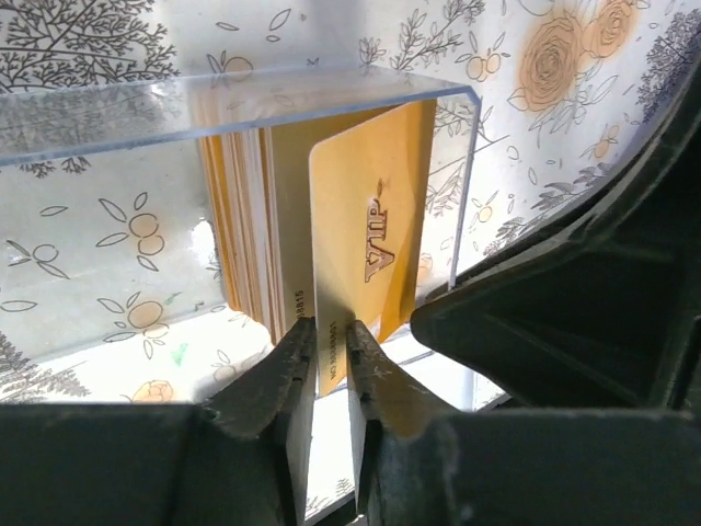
### Which would the camera see as farther away: the point at (306, 175) or the point at (55, 382)?
the point at (55, 382)

### how far away is the point at (415, 259) from the point at (526, 275)
Measure in cm.
around 4.0 centimetres

### Next: the point at (532, 182) or the point at (415, 259), which is closer to the camera?
the point at (415, 259)

### Distance of the point at (349, 47) from the lens (cm)?
around 17.1 centimetres

### Say the depth of the point at (526, 275). Measure in cm.
around 12.6 centimetres

### i need the depth for the point at (533, 278)
Measure in cm.
around 12.6 centimetres

